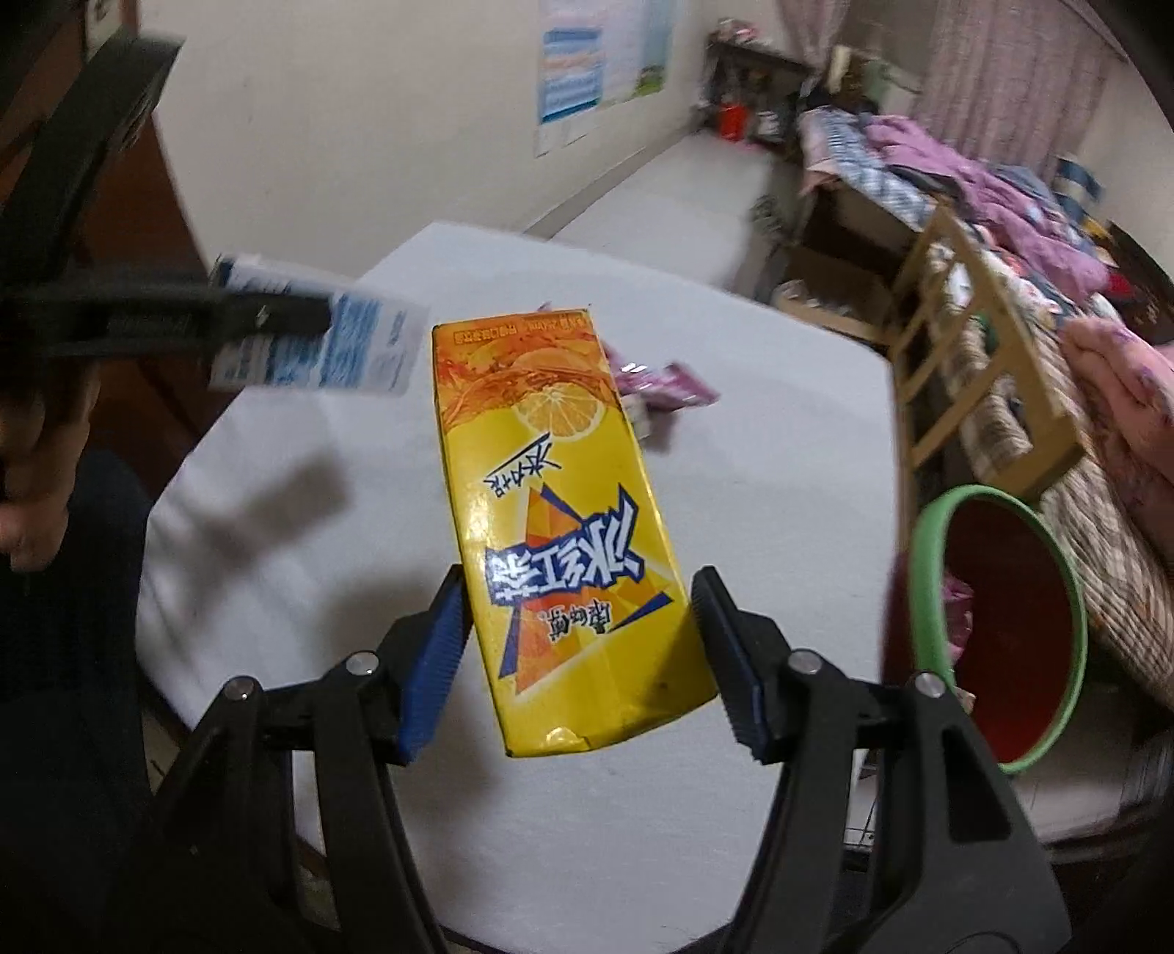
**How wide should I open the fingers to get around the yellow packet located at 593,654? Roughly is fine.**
5 cm, roughly.

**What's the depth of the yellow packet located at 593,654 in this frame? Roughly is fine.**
Its depth is about 10 cm.

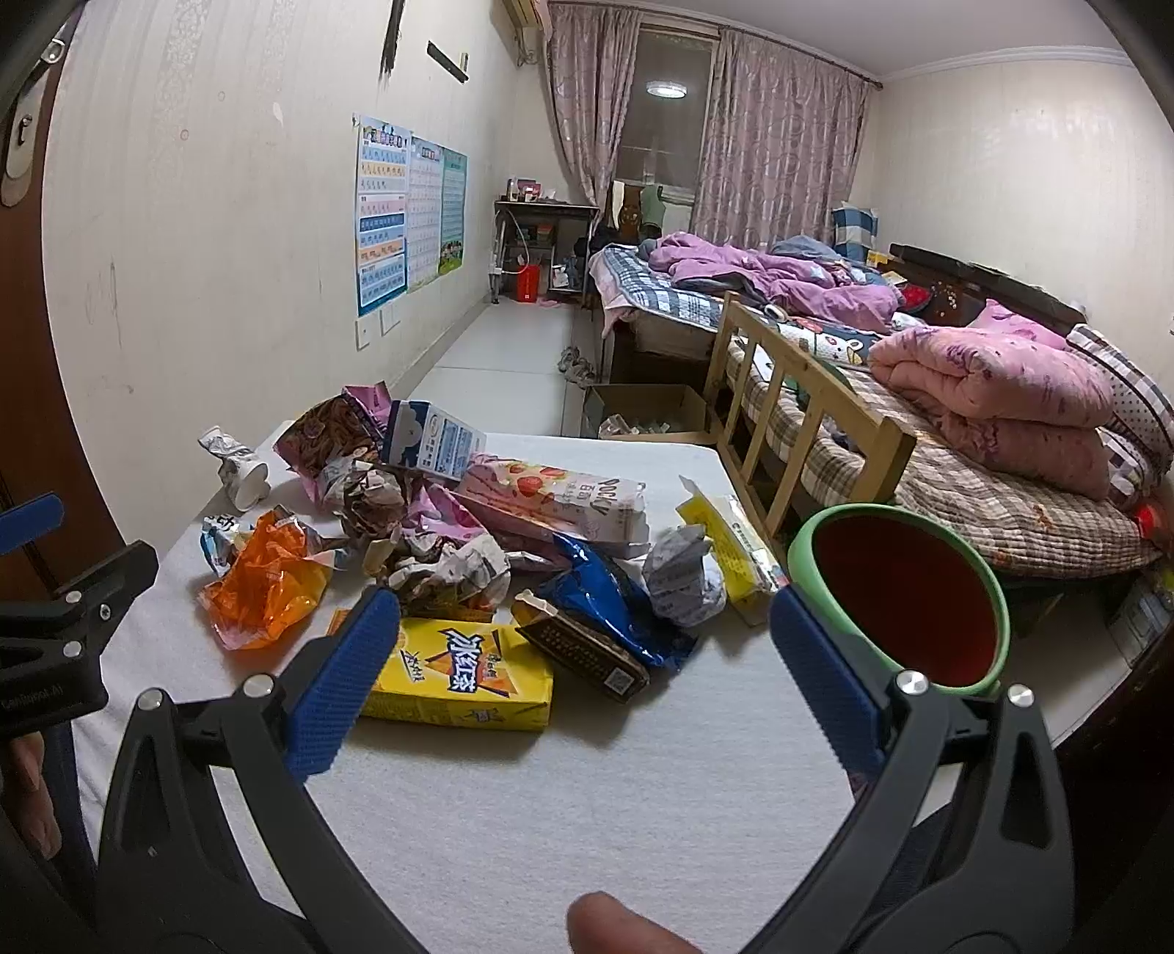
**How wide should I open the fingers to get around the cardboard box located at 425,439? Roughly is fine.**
5 cm, roughly.

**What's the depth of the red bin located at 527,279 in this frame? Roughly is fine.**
Its depth is about 299 cm.

